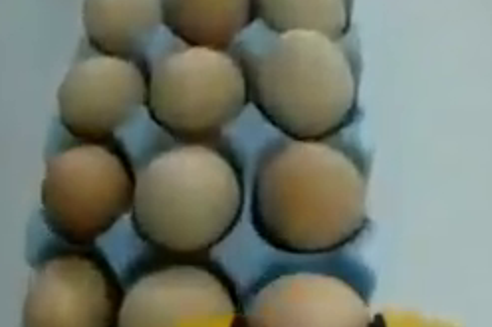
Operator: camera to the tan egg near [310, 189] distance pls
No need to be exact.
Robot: 6in
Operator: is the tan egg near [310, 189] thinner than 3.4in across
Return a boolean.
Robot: True
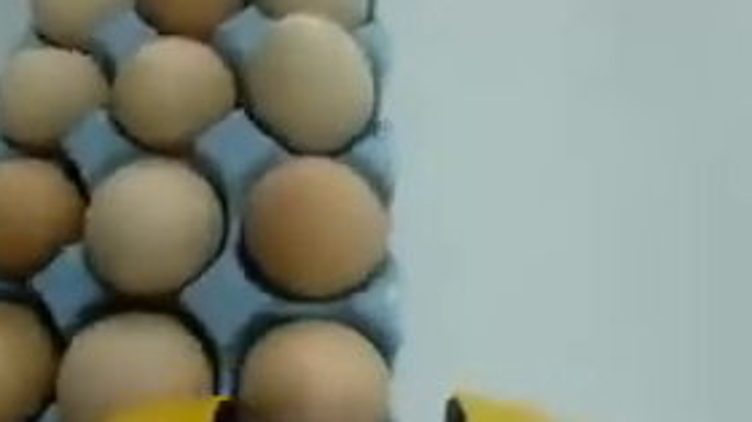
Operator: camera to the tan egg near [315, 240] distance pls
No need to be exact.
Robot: 6in
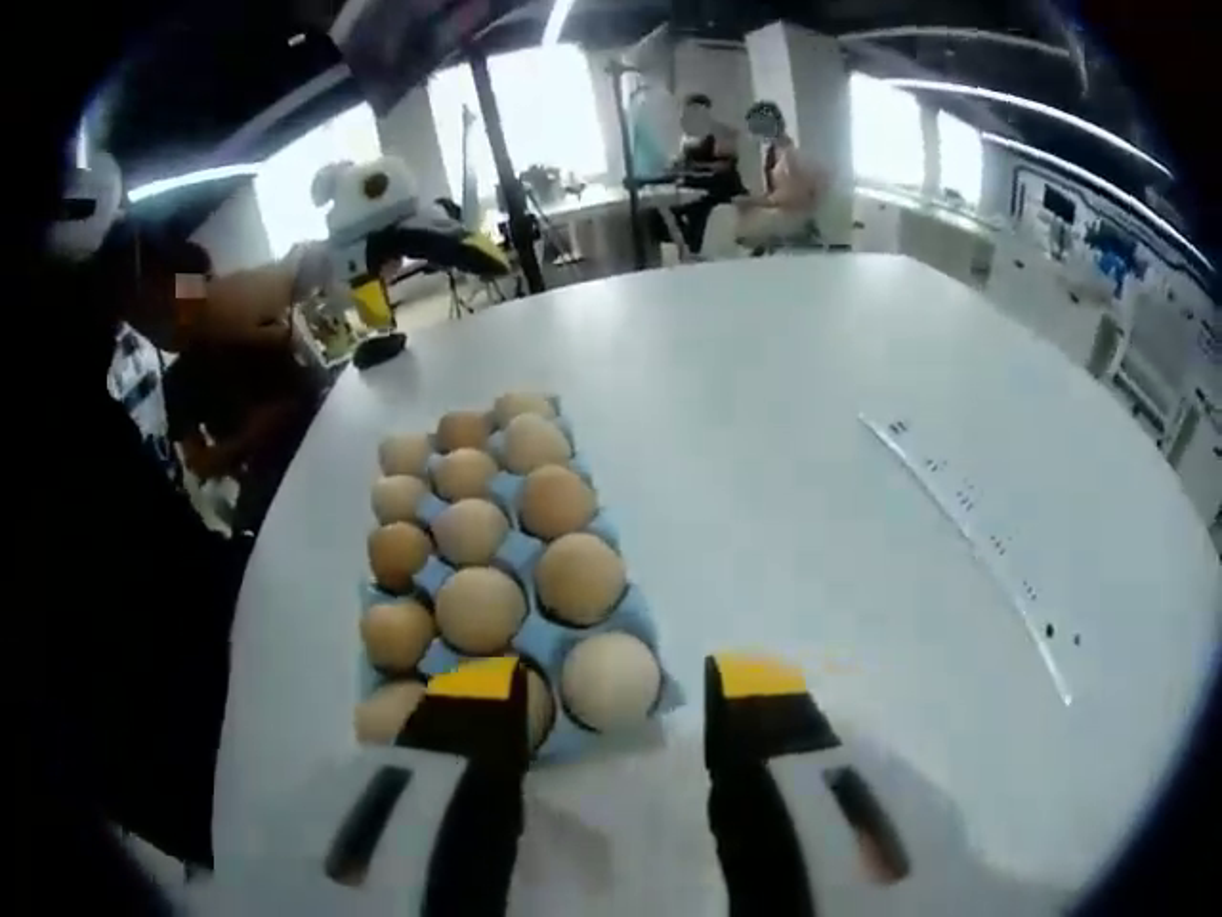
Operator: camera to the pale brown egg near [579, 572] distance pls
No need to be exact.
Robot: 6in
